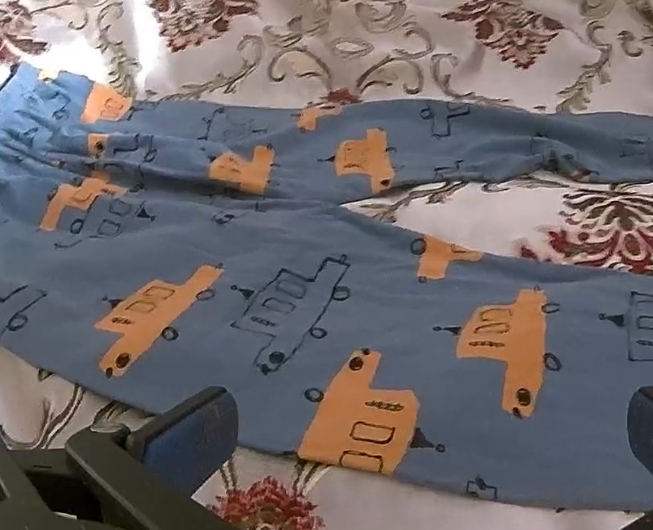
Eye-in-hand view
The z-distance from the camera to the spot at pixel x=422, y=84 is 24.2 inches.
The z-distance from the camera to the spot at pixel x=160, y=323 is 11.5 inches.
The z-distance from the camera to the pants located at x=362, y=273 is 13.4 inches.
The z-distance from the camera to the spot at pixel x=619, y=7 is 24.5 inches.
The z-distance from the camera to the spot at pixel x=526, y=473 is 8.4 inches.
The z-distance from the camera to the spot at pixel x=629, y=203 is 14.2 inches.
